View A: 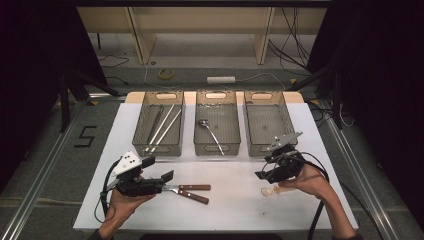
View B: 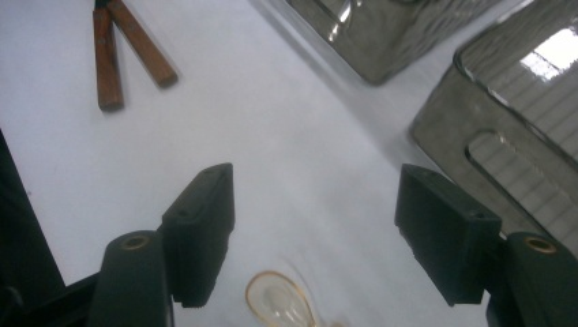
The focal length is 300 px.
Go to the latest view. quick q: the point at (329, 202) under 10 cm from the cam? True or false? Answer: false
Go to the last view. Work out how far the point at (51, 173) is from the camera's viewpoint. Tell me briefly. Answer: Somewhere near 21.1 cm.
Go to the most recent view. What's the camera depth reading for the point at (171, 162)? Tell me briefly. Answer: It's 21.0 cm away.
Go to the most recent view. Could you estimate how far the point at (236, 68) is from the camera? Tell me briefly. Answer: 23.3 cm from the camera.
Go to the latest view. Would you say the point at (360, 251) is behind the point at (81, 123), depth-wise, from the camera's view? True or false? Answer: false
